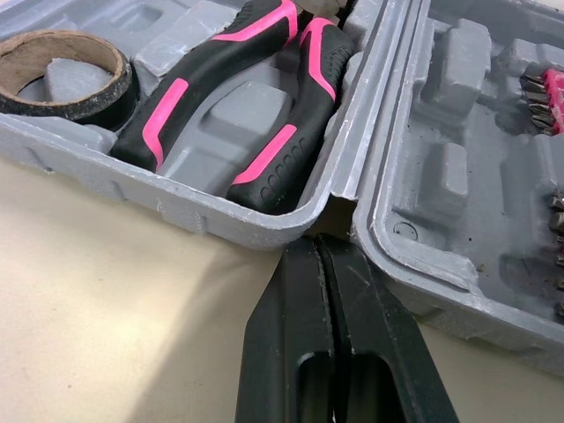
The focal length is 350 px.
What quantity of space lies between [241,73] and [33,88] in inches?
2.69

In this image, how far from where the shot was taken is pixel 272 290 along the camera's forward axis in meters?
0.07

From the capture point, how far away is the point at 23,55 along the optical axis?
10.4 centimetres

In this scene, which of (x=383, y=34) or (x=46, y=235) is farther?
(x=383, y=34)

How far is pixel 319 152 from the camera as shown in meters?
0.10

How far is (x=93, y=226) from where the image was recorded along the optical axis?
0.10 m

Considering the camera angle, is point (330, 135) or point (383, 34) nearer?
point (330, 135)

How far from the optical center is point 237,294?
0.302 ft

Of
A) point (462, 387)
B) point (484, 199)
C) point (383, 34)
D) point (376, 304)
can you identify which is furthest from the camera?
point (383, 34)

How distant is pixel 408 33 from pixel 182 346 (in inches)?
5.52

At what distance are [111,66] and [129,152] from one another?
0.04 meters

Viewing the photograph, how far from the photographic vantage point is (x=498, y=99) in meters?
0.14

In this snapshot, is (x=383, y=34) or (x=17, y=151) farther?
(x=383, y=34)

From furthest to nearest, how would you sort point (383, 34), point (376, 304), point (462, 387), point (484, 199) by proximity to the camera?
point (383, 34)
point (484, 199)
point (462, 387)
point (376, 304)

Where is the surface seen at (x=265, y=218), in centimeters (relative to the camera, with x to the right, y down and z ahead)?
(-0.4, 0.1, 8.2)

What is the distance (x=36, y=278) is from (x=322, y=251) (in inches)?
2.91

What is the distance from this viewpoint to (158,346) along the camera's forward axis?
0.276 feet

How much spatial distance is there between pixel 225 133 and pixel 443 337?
88mm

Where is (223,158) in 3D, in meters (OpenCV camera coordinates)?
(-0.019, -0.017, 0.108)

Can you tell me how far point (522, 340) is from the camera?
0.260ft

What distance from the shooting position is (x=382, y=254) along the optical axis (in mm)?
78

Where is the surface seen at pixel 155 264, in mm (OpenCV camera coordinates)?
(-35, 14, 94)

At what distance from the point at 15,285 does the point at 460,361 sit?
0.12m
